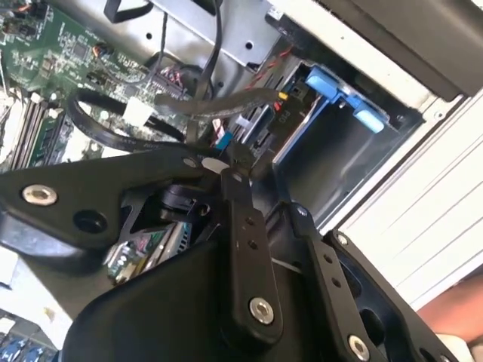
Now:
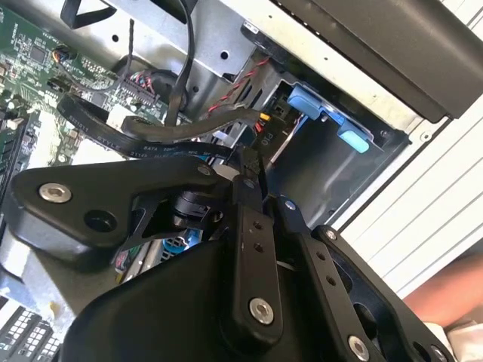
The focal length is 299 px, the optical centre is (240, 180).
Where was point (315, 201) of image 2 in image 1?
[332, 186]
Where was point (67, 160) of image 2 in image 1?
[99, 149]
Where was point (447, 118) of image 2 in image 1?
[462, 96]
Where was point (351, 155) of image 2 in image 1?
[369, 140]
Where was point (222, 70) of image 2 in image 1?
[246, 59]
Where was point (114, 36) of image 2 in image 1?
[148, 34]
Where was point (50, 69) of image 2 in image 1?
[89, 64]
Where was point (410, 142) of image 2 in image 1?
[424, 121]
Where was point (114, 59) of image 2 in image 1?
[147, 55]
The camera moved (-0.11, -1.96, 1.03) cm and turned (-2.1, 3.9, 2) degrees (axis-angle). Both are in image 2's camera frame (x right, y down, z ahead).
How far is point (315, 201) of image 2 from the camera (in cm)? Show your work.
In image 1: (332, 186)
Lens distortion: small
With the camera's turn undone = (332, 186) rotated by (2.1, -3.9, -2) degrees = (310, 172)
Disparity in y = 172 − 201 = -29 px
Pixels from centre = 172 − 180 = -8 px
Depth = (focal length × move down − pixels from centre × move ahead) ÷ disparity = (299 × (-1.96) − (-8) × 1.03) ÷ (-29) = (-586.04 − (-8.24)) ÷ (-29) = -577.8 ÷ (-29) = 19.9 cm
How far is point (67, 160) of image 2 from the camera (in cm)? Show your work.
In image 1: (99, 149)
Lens distortion: small
With the camera's turn undone = (99, 149) rotated by (2.1, -3.9, -2) degrees = (71, 142)
Disparity in y = 142 − 160 = -18 px
Pixels from centre = 142 − 180 = -38 px
Depth = (focal length × move down − pixels from centre × move ahead) ÷ disparity = (299 × (-1.96) − (-38) × 1.03) ÷ (-18) = (-586.04 − (-39.14)) ÷ (-18) = -546.9 ÷ (-18) = 30.4 cm
